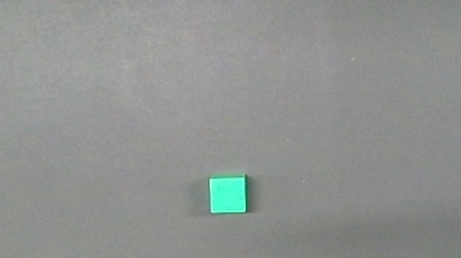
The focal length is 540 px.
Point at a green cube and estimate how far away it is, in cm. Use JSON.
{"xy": [227, 186], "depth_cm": 54.6}
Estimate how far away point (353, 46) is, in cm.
55.3
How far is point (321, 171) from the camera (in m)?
0.574
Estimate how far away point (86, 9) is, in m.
0.550
